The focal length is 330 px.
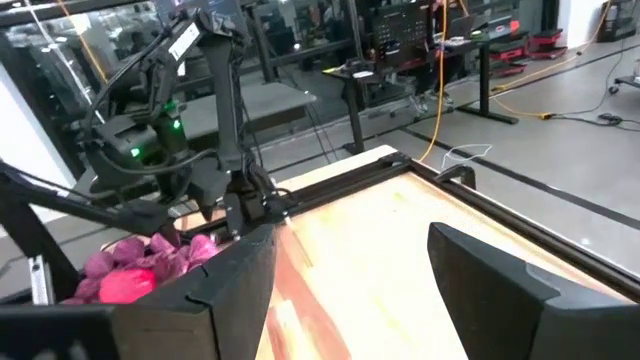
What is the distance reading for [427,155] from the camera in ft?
9.115

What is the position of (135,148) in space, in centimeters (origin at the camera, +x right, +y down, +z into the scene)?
(-23.1, -3.8, 38.8)

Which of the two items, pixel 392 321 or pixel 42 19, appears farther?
pixel 42 19

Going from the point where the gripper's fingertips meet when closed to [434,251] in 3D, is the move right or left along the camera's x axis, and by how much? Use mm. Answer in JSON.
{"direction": "right", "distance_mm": 23}

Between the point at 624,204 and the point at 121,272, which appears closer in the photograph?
the point at 121,272

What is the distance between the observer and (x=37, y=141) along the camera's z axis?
290.1 cm

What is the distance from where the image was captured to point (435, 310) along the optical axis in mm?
419

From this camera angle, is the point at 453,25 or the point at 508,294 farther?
the point at 453,25

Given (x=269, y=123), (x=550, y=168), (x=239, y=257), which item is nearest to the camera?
(x=239, y=257)

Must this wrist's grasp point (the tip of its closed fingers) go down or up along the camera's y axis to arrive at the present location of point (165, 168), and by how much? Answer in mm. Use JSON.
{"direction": "up", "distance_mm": 34}

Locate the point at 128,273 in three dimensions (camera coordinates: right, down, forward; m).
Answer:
(-0.332, 0.156, 0.537)

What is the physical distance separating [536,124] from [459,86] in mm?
1444

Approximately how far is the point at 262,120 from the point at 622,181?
2.191m

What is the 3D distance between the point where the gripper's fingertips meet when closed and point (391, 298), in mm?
379

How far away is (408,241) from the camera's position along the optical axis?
54.8 centimetres

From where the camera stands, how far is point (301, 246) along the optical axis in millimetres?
597

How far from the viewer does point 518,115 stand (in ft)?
10.259

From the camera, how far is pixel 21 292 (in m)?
0.611

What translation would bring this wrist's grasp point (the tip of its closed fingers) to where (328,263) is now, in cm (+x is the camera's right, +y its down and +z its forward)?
(-0.8, 12.1, 43.1)

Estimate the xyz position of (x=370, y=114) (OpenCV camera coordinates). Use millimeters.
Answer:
(515, -772, 3820)

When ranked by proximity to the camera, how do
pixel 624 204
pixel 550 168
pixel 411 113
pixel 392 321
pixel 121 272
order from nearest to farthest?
pixel 392 321
pixel 121 272
pixel 624 204
pixel 550 168
pixel 411 113

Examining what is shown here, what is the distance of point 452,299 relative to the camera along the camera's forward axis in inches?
3.51

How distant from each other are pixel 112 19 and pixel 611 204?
4180 millimetres

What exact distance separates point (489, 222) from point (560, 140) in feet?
8.383

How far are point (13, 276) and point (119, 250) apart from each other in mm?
2782

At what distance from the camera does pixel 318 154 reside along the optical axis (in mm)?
3246

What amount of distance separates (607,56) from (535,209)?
384.7 cm
